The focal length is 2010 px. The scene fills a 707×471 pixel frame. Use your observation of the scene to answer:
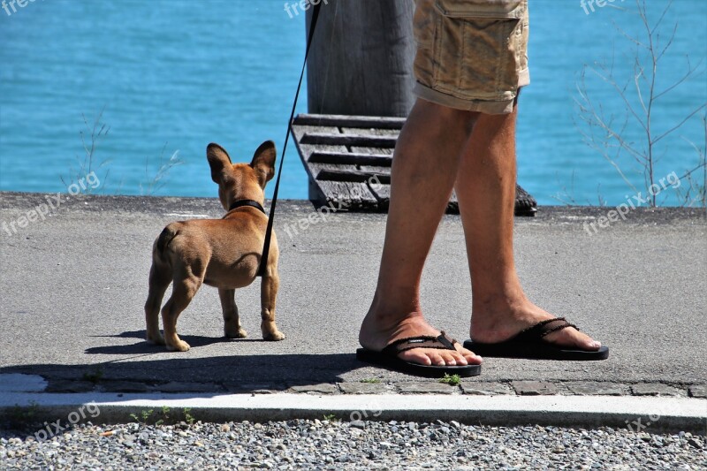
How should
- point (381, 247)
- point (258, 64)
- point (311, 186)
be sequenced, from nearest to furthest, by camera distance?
point (381, 247), point (311, 186), point (258, 64)

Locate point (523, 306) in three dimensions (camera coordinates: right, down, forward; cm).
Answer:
(57, 23, 668)

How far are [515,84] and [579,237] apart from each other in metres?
4.42

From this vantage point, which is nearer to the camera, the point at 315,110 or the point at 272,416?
the point at 272,416

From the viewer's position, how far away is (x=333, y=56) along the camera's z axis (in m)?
12.6

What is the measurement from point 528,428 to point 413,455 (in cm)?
52

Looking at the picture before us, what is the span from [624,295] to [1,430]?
386 centimetres

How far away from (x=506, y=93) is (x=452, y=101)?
200mm

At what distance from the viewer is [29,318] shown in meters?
7.29

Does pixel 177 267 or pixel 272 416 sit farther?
pixel 177 267

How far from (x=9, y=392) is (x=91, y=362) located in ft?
2.24

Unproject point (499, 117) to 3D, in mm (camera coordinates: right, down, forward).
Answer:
(472, -379, 6496)

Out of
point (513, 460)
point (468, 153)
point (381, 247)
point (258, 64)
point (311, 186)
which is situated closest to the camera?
point (513, 460)

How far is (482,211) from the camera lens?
6.56 metres

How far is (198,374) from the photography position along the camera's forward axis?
19.9ft

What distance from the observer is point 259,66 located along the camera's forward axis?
43875 mm

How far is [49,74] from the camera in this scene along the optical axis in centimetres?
4256

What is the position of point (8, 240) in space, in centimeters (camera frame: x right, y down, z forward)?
(-164, 3, 958)

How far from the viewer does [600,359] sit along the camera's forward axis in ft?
21.6

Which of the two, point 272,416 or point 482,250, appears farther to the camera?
point 482,250

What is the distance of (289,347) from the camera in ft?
22.4

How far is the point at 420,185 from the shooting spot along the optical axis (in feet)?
20.1

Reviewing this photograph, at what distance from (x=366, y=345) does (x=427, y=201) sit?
1.94ft
